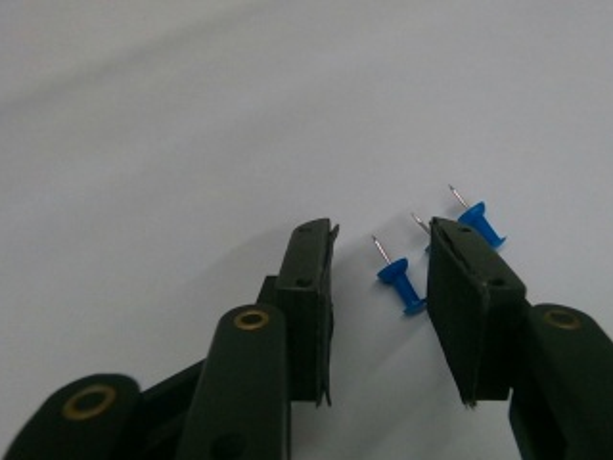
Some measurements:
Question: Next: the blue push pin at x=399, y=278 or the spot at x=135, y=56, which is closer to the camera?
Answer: That's the blue push pin at x=399, y=278.

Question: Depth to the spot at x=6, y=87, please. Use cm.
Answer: 14.3 centimetres or so.

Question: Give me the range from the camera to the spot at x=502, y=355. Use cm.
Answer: About 6.9 centimetres from the camera.

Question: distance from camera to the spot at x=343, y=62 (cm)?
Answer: The spot at x=343, y=62 sits about 15.1 centimetres away.

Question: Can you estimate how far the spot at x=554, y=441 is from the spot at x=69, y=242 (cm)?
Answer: Best guess: 12.0 centimetres.

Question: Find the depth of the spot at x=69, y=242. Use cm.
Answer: Roughly 11.8 centimetres from the viewpoint.

